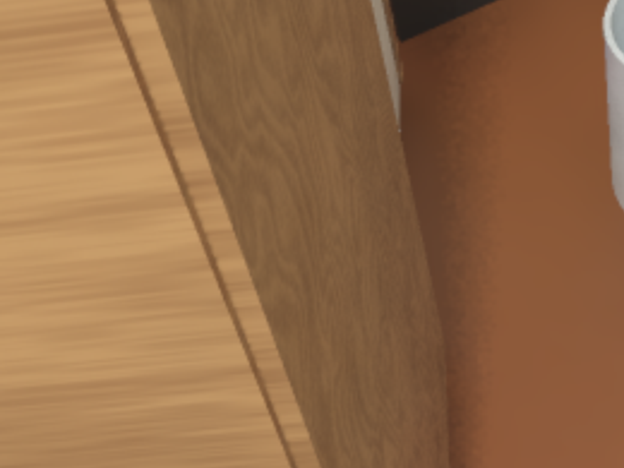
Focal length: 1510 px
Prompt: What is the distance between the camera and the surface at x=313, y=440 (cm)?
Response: 31.9 centimeters

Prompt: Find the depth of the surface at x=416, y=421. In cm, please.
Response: 52.2 centimeters

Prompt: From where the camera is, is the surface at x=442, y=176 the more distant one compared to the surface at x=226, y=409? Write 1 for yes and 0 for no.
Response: 1

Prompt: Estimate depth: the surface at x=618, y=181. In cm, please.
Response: 69.3 centimeters

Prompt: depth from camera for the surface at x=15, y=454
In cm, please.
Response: 31.6 centimeters

